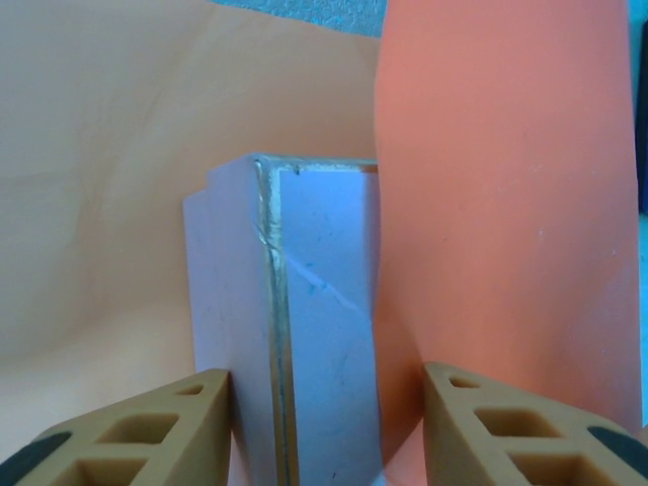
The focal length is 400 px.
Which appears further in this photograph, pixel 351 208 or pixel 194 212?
pixel 194 212

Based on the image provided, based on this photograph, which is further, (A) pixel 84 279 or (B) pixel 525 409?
(A) pixel 84 279

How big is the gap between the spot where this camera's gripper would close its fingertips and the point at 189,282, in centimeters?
5.6

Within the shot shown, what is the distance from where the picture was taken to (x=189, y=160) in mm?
129

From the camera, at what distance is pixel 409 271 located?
0.087m

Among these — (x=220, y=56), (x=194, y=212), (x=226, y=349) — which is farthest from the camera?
(x=220, y=56)

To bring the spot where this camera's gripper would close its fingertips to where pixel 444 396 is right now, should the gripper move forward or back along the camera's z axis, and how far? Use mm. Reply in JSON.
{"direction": "back", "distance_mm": 19}

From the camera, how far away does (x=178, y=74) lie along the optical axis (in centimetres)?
12.7

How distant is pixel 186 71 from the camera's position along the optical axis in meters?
0.128

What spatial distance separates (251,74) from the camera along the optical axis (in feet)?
0.459

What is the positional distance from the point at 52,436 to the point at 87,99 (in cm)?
9.2

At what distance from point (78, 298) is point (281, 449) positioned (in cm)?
8.0

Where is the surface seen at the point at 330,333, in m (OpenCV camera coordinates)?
(0.002, 0.018, 0.075)

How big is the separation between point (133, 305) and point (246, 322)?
6.2 cm

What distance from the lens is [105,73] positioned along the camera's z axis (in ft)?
0.383

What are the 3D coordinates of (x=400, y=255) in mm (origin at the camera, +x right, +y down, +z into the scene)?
(17, 3, 86)

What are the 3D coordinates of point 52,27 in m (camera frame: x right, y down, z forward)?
(-0.075, -0.060, 0.110)

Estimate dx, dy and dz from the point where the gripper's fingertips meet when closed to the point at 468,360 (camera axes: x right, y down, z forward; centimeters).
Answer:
(3.6, -0.4, 0.5)

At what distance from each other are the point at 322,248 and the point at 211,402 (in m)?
0.037

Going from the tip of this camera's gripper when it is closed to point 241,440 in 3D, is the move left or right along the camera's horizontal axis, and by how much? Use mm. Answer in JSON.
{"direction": "left", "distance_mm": 18}

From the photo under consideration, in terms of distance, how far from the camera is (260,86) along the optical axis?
14.2 cm

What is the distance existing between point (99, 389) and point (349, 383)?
0.084 metres

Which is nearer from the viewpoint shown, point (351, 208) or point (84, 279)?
point (351, 208)

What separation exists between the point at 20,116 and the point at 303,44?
0.096 meters

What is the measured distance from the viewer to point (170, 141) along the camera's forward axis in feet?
0.415

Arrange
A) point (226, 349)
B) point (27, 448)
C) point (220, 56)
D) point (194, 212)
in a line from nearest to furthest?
1. point (27, 448)
2. point (226, 349)
3. point (194, 212)
4. point (220, 56)

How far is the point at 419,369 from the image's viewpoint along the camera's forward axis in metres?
0.088
